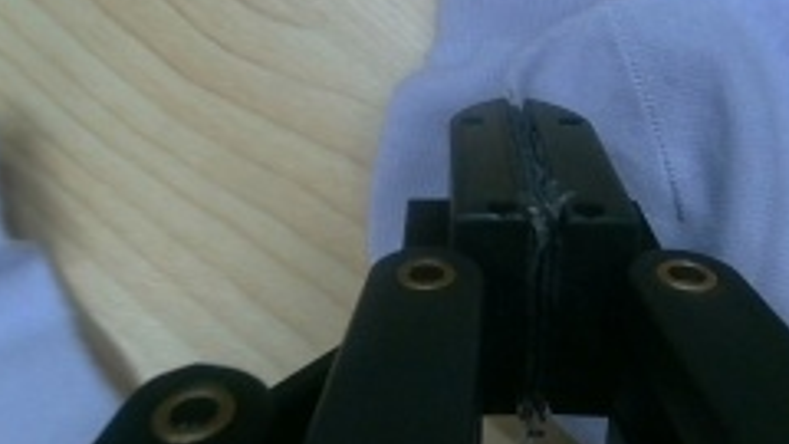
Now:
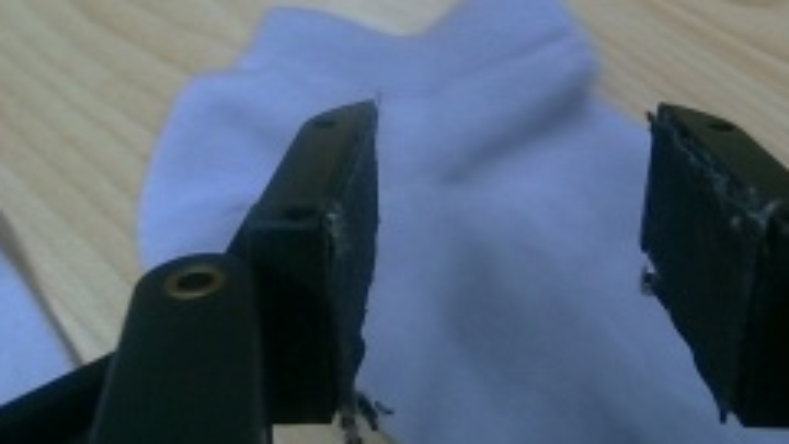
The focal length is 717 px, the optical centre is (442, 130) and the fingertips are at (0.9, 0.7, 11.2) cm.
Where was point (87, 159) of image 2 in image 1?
[203, 261]
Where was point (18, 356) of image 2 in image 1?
out of view
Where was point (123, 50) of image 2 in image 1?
[229, 116]
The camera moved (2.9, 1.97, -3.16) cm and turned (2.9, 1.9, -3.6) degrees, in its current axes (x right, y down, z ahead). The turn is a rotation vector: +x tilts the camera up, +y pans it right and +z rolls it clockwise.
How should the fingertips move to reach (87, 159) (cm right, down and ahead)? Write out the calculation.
In image 1: (203, 261)
Lens distortion: small
Without the rotation = (203, 261) rotated by (-2.9, -1.9, 3.6) degrees = (165, 284)
Parallax in y = 284 - 159 = 125 px
Pixels from centre = 284 - 130 = 154 px
Depth = (focal length · move down - pixels from centre · move ahead) / parallax = (717 · 1.97 - 154 · (-3.16)) / 125 = (1412.49 - (-486.64)) / 125 = 1899.13 / 125 = 15.2 cm
Right of the camera = (x - centre x) · depth / focal length = (87 - 442) · 15.2 / 717 = -7.5 cm
Down from the camera = (y - centre y) · depth / focal length = (159 - 130) · 15.2 / 717 = 0.6 cm
Offset = (right, down, depth) - fingertips = (-7.5, 0.6, 15.2) - (0.9, 0.7, 11.2) = (-8.4, -0.1, 4.0) cm
Between the fingers? no
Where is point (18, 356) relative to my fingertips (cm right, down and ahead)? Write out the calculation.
In image 1: out of view, so can't triangulate
Estimated depth ≈ 13.1 cm
Right of the camera = (x - centre x) · depth / focal length = (18 - 442) · 13.1 / 717 = -7.7 cm
Down from the camera = (y - centre y) · depth / focal length = (356 - 130) · 13.1 / 717 = 4.1 cm
Offset = (right, down, depth) - fingertips = (-7.7, 4.1, 13.1) - (0.9, 0.7, 11.2) = (-8.6, 3.4, 1.9) cm
Between the fingers? no
